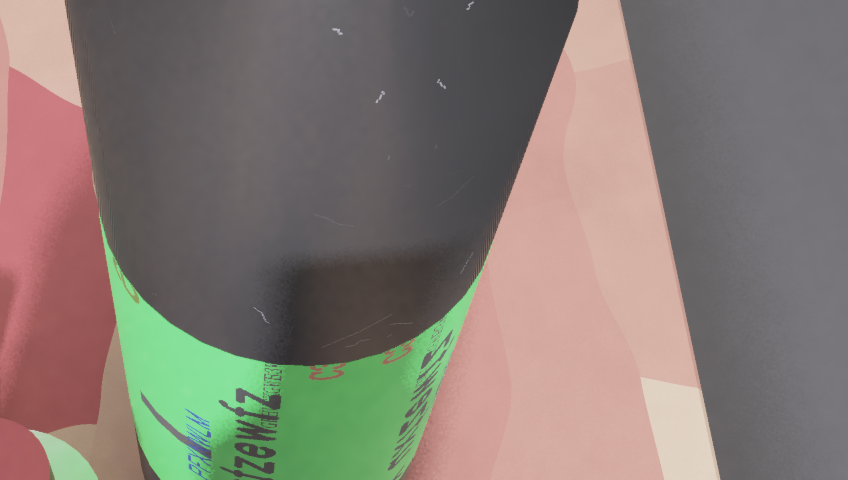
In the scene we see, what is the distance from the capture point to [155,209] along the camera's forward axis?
0.219 m

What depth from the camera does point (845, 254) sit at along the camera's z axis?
123.0 centimetres

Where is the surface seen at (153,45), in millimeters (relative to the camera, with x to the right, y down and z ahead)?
(-40, -29, 186)

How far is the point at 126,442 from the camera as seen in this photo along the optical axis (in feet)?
1.319

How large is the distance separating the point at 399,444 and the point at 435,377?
1.23 inches

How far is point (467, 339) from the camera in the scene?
1.435 ft

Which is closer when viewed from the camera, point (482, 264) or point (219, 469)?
point (482, 264)

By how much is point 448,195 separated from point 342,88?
3.6 cm

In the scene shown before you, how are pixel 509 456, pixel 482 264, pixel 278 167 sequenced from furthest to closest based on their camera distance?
pixel 509 456 → pixel 482 264 → pixel 278 167

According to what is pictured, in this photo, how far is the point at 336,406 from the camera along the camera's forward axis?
0.907 feet

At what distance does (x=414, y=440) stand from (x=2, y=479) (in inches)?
4.32

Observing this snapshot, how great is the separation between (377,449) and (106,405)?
0.426 feet

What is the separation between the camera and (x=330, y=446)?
0.298m

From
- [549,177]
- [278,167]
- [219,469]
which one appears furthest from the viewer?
[549,177]

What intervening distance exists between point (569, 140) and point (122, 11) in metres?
0.316

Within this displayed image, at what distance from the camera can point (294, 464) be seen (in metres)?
0.304

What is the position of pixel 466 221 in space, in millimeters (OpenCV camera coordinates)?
(8, -3, 227)

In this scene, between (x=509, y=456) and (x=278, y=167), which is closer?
(x=278, y=167)

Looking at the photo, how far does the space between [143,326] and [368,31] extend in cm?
11.6

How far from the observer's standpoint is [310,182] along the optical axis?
7.71 inches

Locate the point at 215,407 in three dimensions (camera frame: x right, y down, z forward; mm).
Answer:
(-47, 38, 281)

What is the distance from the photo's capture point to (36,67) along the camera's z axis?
470 mm
